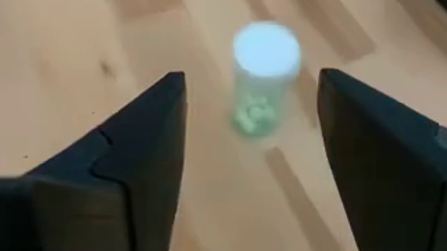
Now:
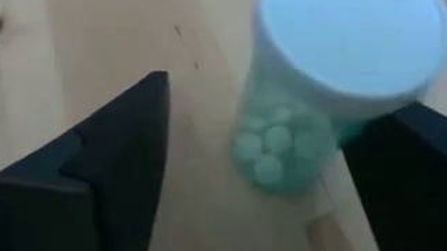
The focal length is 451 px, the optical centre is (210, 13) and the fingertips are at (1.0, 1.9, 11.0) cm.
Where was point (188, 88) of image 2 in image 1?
[203, 92]
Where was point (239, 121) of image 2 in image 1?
[233, 107]
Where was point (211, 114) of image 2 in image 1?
[218, 105]
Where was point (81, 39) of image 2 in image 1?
[147, 72]
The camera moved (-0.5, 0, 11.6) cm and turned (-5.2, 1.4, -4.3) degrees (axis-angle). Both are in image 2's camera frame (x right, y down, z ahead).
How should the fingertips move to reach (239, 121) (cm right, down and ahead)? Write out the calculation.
Match in image 1: (233, 107)
Lens distortion: small
Without the rotation = (233, 107) rotated by (5.2, -1.4, 4.3) degrees = (216, 66)
Disparity in y = 66 - 121 = -55 px
Pixels from centre = 66 - 13 = 53 px
Depth = (focal length × move down - pixels from centre × move ahead) / disparity = (451 × 0 - 53 × 11.6) / (-55) = (0 - 614.8) / (-55) = -614.8 / (-55) = 11.2 cm
Right of the camera = (x - centre x) × depth / focal length = (239 - 210) × 11.2 / 451 = 0.7 cm
Down from the camera = (y - centre y) × depth / focal length = (121 - 13) × 11.2 / 451 = 2.7 cm
From the fingertips = (right, down, depth) - fingertips = (0.7, 2.7, 11.2) - (1.0, 1.9, 11.0) = (-0.3, 0.8, 0.2) cm
Would closing now pinch that exact spot? yes
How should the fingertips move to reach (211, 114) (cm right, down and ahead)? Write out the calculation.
Match in image 1: (218, 105)
Lens distortion: small
Without the rotation = (218, 105) rotated by (5.2, -1.4, 4.3) degrees = (202, 63)
Disparity in y = 63 - 114 = -51 px
Pixels from centre = 63 - 13 = 50 px
Depth = (focal length × move down - pixels from centre × move ahead) / disparity = (451 × 0 - 50 × 11.6) / (-51) = (0 - 580) / (-51) = -580 / (-51) = 11.4 cm
Right of the camera = (x - centre x) × depth / focal length = (211 - 210) × 11.4 / 451 = 0.0 cm
Down from the camera = (y - centre y) × depth / focal length = (114 - 13) × 11.4 / 451 = 2.6 cm
From the fingertips = (right, down, depth) - fingertips = (0.0, 2.6, 11.4) - (1.0, 1.9, 11.0) = (-1.0, 0.7, 0.4) cm
Would closing now pinch that exact spot? yes
